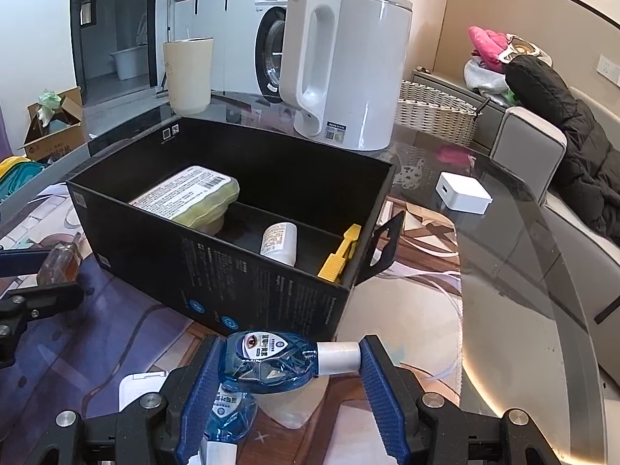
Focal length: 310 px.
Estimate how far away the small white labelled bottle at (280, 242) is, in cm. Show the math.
Actual size: about 2.3 cm
Endpoints: (262, 240), (296, 245)
Size in pixels = sqrt((296 - 262)^2 + (245 - 240)^2) = 34 px
Depth = focal length * actual size / size in pixels = 310 * 2.3 / 34 = 21.0 cm
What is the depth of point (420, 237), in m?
0.249
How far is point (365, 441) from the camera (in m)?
0.131
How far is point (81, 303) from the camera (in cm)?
15.6
